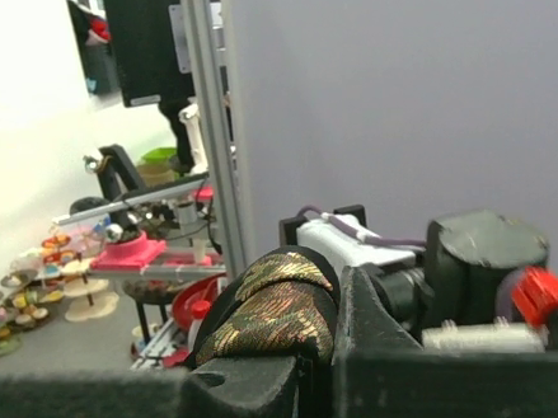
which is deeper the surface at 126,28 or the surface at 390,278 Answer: The surface at 126,28.
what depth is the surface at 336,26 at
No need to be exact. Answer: 78 cm.
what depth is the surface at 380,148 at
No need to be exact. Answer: 82 cm.
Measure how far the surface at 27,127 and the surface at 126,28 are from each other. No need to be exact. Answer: 249 cm.
